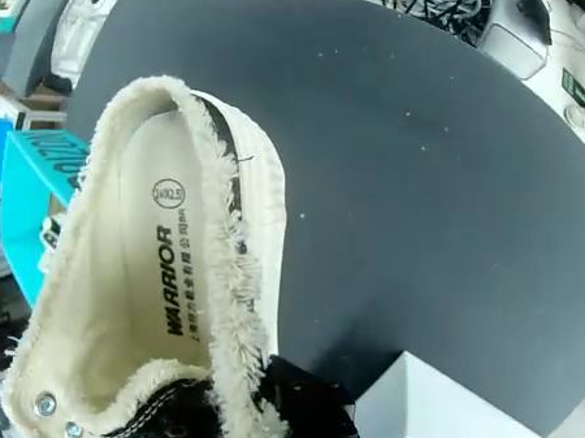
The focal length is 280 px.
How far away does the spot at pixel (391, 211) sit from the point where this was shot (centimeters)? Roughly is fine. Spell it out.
Twenty-eight centimetres.
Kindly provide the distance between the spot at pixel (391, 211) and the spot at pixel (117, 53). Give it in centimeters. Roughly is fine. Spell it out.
Fifty-five centimetres.
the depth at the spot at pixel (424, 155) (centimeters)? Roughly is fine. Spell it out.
Twenty-six centimetres.
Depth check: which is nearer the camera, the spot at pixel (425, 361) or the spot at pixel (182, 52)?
The spot at pixel (425, 361).
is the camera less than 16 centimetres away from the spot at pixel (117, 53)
Nope.
